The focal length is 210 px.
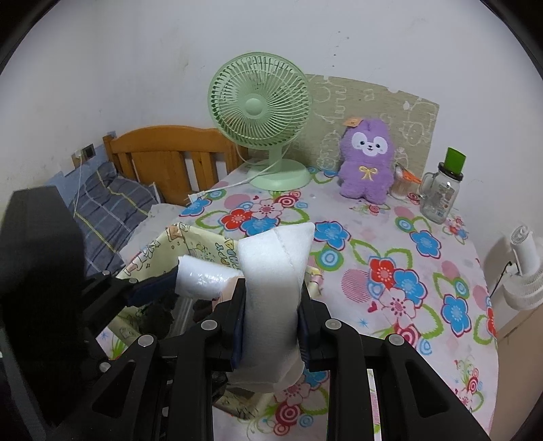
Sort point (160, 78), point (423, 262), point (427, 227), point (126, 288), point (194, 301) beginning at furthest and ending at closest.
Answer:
1. point (160, 78)
2. point (427, 227)
3. point (423, 262)
4. point (194, 301)
5. point (126, 288)

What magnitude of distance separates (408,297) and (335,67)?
21.83 inches

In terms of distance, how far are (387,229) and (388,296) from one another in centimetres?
17.1

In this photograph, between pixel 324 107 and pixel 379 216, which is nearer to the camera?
pixel 379 216

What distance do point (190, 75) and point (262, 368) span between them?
808 millimetres

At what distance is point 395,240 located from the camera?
0.367m

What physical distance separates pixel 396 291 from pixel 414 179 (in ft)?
0.969

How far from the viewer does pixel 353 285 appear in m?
0.295

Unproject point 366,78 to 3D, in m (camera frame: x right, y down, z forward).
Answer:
(0.249, -0.398, 0.391)

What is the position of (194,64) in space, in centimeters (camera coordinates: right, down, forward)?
(-25.5, -57.0, 50.7)

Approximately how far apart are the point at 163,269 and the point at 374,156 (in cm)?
48.0

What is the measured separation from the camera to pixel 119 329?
14.2 centimetres

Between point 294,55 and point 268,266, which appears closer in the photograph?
point 268,266

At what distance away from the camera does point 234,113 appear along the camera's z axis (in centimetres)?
36.8

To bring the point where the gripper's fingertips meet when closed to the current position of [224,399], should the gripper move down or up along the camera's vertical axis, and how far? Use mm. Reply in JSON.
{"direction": "down", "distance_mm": 87}

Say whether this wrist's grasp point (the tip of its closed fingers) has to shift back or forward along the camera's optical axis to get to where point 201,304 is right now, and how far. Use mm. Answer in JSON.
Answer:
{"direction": "forward", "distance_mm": 105}

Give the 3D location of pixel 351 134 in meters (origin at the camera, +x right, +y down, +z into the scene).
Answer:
(0.202, -0.245, 0.453)

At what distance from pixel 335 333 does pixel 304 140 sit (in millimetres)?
602

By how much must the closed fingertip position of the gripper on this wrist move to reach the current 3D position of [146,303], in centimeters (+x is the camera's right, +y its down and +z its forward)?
(-10.1, 2.1, 1.1)

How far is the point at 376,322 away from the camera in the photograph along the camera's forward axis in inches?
9.56

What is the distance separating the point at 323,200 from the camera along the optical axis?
1.547 ft

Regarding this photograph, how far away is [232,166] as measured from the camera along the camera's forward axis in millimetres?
675

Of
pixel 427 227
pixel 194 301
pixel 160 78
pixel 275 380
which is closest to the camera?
pixel 275 380

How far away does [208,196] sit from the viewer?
495 millimetres

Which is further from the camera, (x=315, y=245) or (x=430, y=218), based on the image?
(x=430, y=218)

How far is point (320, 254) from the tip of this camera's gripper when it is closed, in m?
0.233

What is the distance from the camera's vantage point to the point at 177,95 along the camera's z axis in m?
0.603
